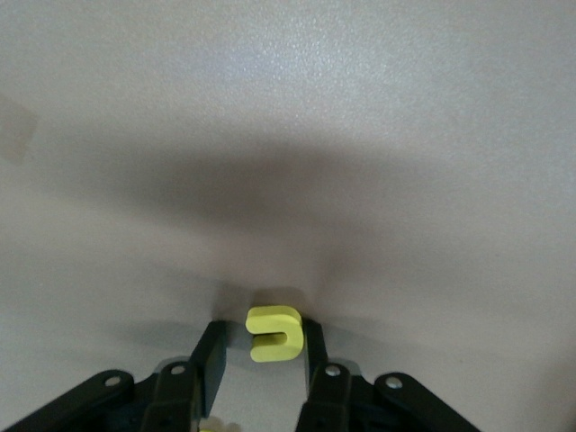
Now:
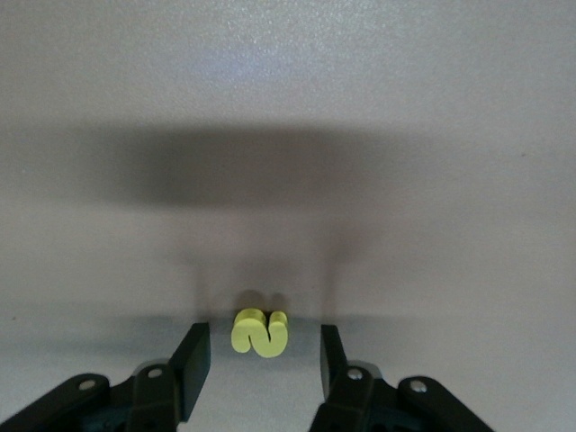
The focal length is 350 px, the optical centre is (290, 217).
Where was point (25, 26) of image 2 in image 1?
[77, 181]
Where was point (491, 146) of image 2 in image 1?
[437, 349]
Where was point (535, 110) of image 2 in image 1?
[476, 330]
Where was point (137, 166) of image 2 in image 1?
[139, 301]
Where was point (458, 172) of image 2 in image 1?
[406, 362]
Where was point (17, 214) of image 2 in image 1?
[23, 314]
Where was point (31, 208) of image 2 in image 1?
[37, 312]
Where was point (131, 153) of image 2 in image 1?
[137, 290]
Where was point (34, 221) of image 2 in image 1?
[36, 323]
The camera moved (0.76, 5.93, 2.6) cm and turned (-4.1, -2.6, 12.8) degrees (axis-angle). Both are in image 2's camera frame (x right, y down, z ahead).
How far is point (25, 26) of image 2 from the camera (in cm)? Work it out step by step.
In image 1: (77, 181)
Lens distortion: small
With the camera's turn undone = (77, 181) rotated by (4.1, 2.6, -12.8) degrees = (92, 203)
Parallax in y = 203 − 26 = 177 px
Pixels from centre = 203 − 217 = -14 px
Depth = (focal length × move down − pixels from centre × move ahead) ÷ parallax = (350 × 5.93 − (-14) × 2.6) ÷ 177 = (2075.5 − (-36.4)) ÷ 177 = 2111.9 ÷ 177 = 11.9 cm
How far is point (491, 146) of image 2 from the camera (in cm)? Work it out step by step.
In image 1: (437, 349)
Lens distortion: small
With the camera's turn undone = (437, 349) rotated by (4.1, 2.6, -12.8) degrees = (476, 287)
Parallax in y = 287 − 146 = 141 px
Pixels from centre = 287 − 217 = 70 px
Depth = (focal length × move down − pixels from centre × move ahead) ÷ parallax = (350 × 5.93 − 70 × 2.6) ÷ 141 = (2075.5 − 182) ÷ 141 = 1893.5 ÷ 141 = 13.4 cm
